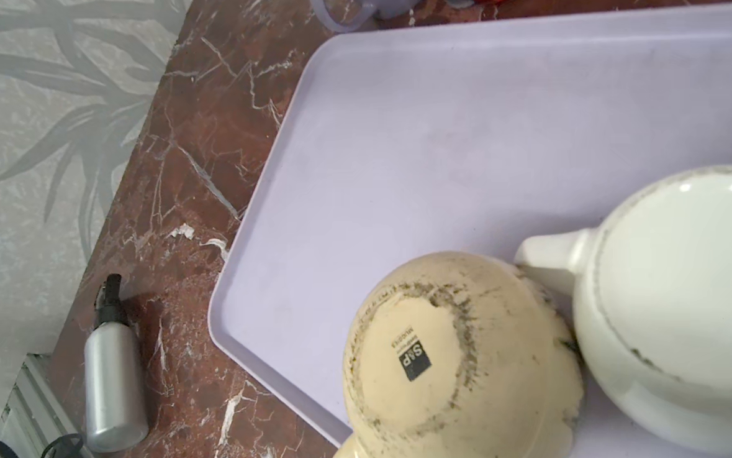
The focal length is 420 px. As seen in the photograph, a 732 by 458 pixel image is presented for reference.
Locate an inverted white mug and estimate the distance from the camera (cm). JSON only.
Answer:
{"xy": [731, 310], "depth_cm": 9.1}

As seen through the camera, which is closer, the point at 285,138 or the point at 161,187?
the point at 285,138

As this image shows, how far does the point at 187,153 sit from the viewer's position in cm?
51.4

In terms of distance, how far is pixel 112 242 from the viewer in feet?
1.86

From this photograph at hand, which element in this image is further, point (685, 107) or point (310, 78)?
point (310, 78)

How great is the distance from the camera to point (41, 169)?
2.021ft

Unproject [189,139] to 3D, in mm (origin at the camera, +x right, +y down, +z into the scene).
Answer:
(-212, -98, 523)

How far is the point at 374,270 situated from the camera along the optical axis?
0.29 m

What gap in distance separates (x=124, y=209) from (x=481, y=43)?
1.641 feet

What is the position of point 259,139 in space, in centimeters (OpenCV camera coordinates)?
(-10.7, -8.2, 43.2)

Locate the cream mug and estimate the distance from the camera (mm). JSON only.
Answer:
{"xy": [447, 367], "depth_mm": 141}

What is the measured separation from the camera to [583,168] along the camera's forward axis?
0.740 ft

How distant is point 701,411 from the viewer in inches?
3.73

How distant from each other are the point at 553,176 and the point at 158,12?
2.288ft

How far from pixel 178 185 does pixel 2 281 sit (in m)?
0.33

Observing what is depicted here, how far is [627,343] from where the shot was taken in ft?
0.33

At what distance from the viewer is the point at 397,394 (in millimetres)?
149

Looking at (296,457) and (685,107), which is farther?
(296,457)

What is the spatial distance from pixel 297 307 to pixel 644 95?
0.25 m
